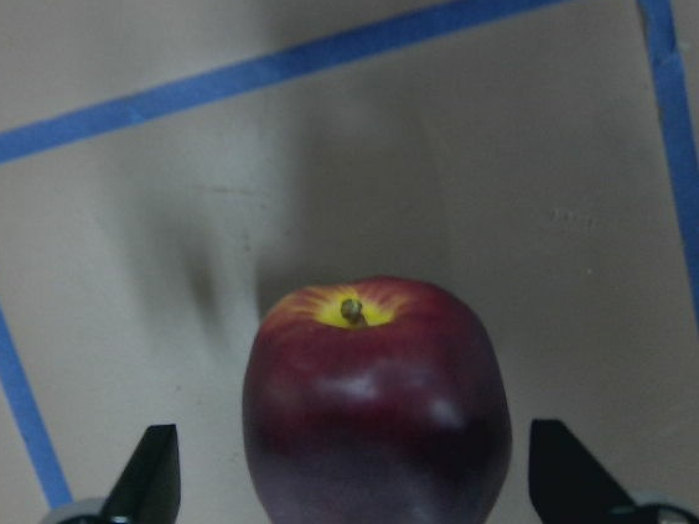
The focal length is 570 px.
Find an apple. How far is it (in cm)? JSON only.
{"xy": [374, 413], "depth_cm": 14.5}
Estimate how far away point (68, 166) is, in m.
0.17
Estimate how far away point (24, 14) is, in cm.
16.0
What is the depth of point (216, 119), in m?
0.17
